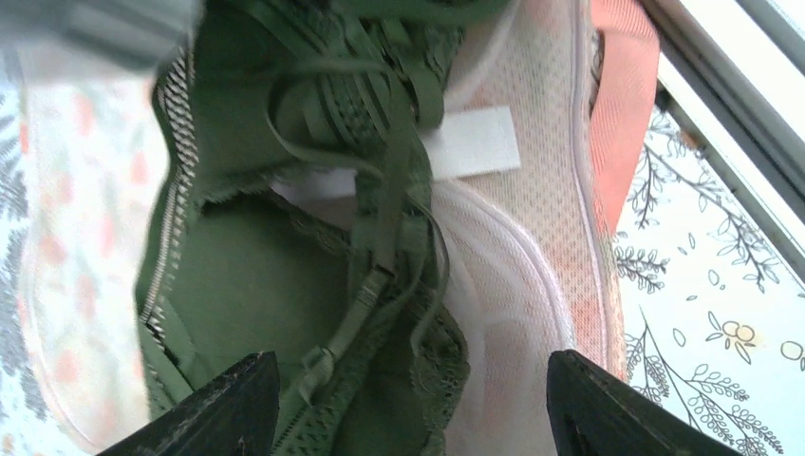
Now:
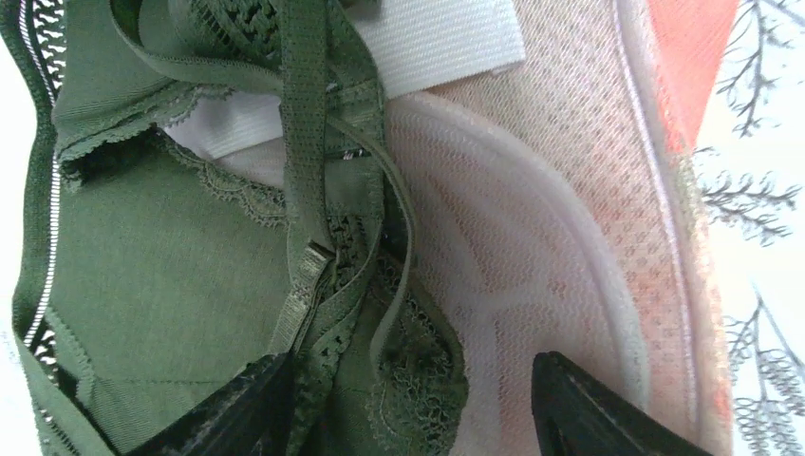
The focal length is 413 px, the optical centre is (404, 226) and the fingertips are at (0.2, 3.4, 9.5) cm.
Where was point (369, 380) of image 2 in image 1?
[410, 357]
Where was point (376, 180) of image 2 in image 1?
[424, 231]
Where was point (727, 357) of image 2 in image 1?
[626, 358]
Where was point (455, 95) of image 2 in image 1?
[474, 182]
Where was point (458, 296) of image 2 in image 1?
[462, 312]
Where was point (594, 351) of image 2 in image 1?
[548, 348]
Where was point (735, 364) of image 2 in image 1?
[632, 365]
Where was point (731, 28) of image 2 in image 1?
[636, 165]
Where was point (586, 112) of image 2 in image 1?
[552, 202]
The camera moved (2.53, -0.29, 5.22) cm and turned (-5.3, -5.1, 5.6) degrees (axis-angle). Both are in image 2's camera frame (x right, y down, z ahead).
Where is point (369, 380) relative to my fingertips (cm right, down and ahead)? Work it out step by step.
Same point in image 1: (410, 357)
Lens distortion: small
With the camera's turn undone = (410, 357) rotated by (5.3, 5.1, -5.6) degrees = (457, 314)
Disparity in x = 457 - 369 = 88 px
Pixels from centre = 457 - 404 = 53 px
Depth = (focal length * move right - pixels from centre * move ahead) / disparity = (413 * 2.53 - 53 * 5.22) / 88 = (1044.89 - 276.66) / 88 = 768.23 / 88 = 8.7 cm
Right of the camera = (x - centre x) * depth / focal length = (369 - 404) * 8.7 / 413 = -0.7 cm
Down from the camera = (y - centre y) * depth / focal length = (380 - 226) * 8.7 / 413 = 3.2 cm
From the fingertips = (right, down, depth) - fingertips = (-0.7, 3.2, 8.7) - (0.2, 3.4, 9.5) = (-0.9, -0.2, -0.8) cm
Would closing now pinch that exact spot? yes
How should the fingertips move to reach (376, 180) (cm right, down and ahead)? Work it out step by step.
Same point in image 1: (424, 231)
Lens distortion: small
With the camera's turn undone = (424, 231) rotated by (5.3, 5.1, -5.6) degrees = (460, 189)
Disparity in x = 460 - 376 = 84 px
Pixels from centre = 460 - 404 = 56 px
Depth = (focal length * move right - pixels from centre * move ahead) / disparity = (413 * 2.53 - 56 * 5.22) / 84 = (1044.89 - 292.32) / 84 = 752.57 / 84 = 9.0 cm
Right of the camera = (x - centre x) * depth / focal length = (376 - 404) * 9.0 / 413 = -0.6 cm
Down from the camera = (y - centre y) * depth / focal length = (180 - 226) * 9.0 / 413 = -1.0 cm
From the fingertips = (right, down, depth) - fingertips = (-0.6, -1.0, 9.0) - (0.2, 3.4, 9.5) = (-0.8, -4.4, -0.5) cm
Would closing now pinch that exact spot? no
